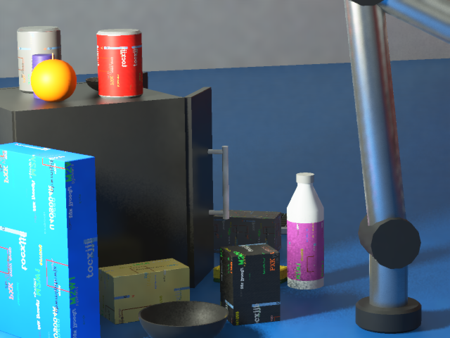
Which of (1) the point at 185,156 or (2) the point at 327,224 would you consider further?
(2) the point at 327,224

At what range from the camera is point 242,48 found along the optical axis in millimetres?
5725

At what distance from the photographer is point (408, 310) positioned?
2081mm

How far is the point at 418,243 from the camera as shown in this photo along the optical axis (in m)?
2.07

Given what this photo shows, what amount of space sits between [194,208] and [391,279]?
40.0cm

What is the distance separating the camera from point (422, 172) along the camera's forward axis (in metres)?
3.36

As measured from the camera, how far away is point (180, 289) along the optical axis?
86.15 inches

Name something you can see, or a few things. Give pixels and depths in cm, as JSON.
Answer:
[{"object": "box", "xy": [247, 229], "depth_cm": 257.0}]

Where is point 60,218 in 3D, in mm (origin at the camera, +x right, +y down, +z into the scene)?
(-236, 71, 1972)

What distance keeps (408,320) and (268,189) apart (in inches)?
44.48

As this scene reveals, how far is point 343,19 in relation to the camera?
5821mm

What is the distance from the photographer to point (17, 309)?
6.830 feet

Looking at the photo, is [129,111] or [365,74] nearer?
[365,74]

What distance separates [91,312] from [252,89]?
9.972 ft

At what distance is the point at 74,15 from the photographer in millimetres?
5515

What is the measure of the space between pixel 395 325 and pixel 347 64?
12.421 feet

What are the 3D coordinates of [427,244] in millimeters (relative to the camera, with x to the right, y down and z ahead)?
(387, 144, 2636)

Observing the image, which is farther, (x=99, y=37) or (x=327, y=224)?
(x=327, y=224)
